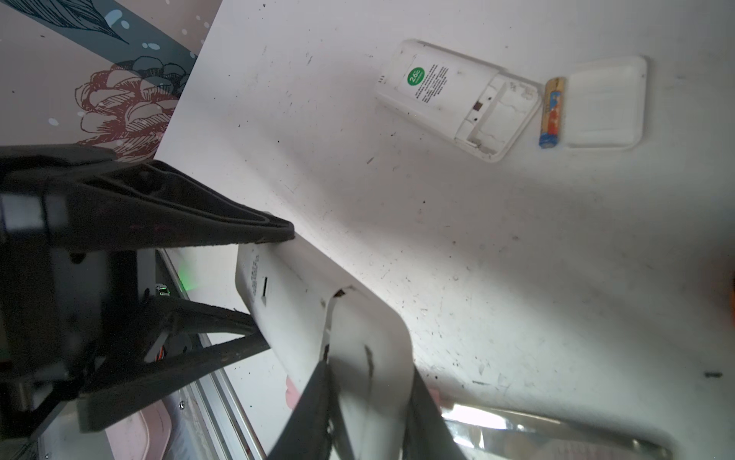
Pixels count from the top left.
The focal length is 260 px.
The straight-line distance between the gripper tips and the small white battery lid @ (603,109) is 8 inches.
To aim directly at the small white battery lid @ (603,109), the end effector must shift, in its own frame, up.
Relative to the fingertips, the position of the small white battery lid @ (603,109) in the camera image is higher.
